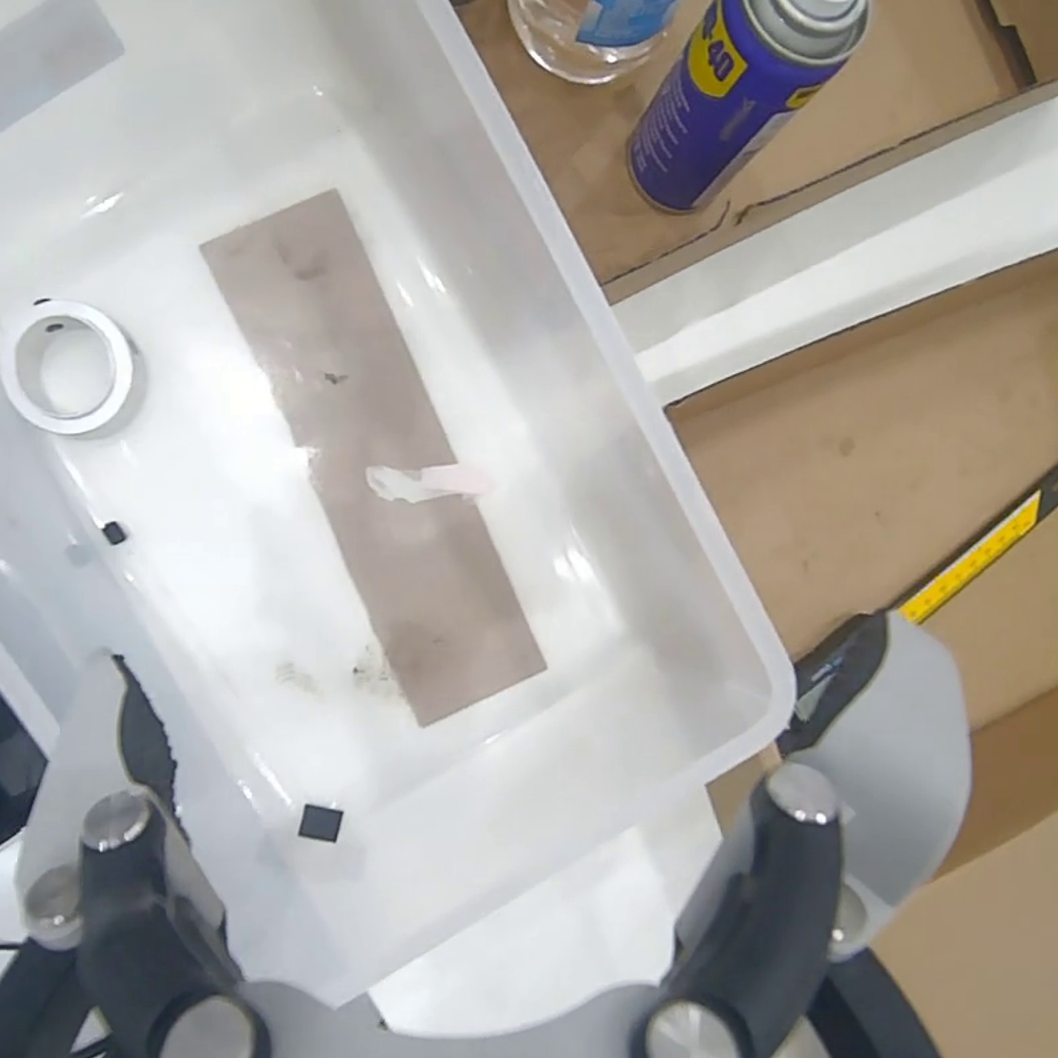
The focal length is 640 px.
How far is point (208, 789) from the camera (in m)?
0.255
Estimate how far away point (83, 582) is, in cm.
24.7
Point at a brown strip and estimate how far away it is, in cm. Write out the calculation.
Location: (371, 345)
Endpoints: (269, 218), (480, 700)
Size in the image = √((480 - 269)² + (700 - 218)²) = 526 px
Actual size ≈ 21.5 cm
Distance = focal length × actual size / size in the image = 640 × 21.5 / 526 = 26.2 cm
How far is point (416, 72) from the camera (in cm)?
18.3
